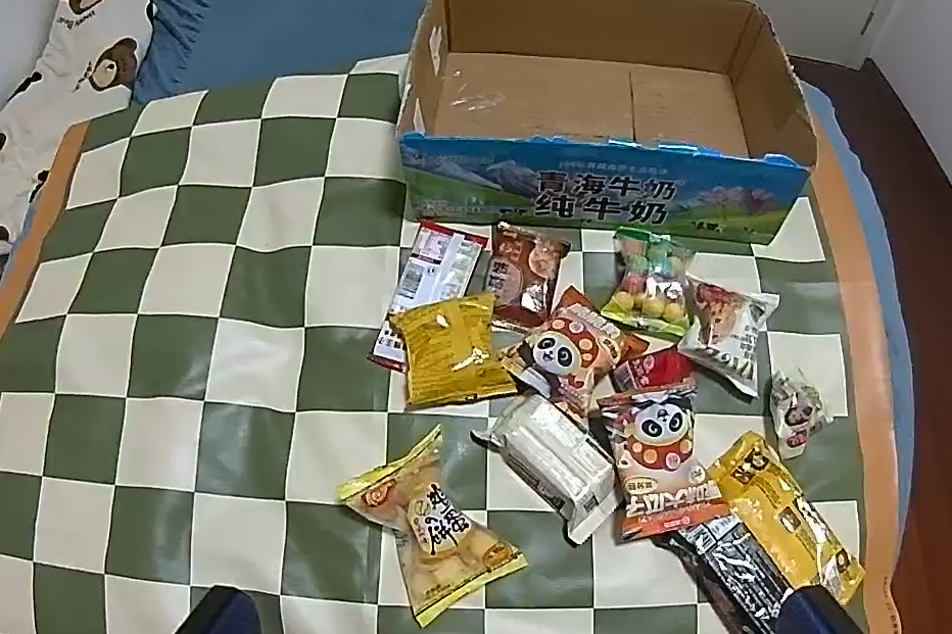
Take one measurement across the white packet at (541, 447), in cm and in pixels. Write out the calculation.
Real size ~ 8.4 cm
Edge pixels: (506, 408), (607, 518)
Apparent size = sqrt((607 - 506)**2 + (518 - 408)**2) = 149 px
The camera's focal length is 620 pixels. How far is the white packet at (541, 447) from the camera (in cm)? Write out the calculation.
Depth = focal length * real size / apparent size = 620 * 8.4 / 149 = 35.0 cm
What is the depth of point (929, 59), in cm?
150.3
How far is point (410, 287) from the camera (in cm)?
38.3
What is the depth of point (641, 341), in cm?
37.9
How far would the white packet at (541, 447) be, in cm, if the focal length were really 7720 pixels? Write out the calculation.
Depth = focal length * real size / apparent size = 7720 * 8.4 / 149 = 435.2 cm
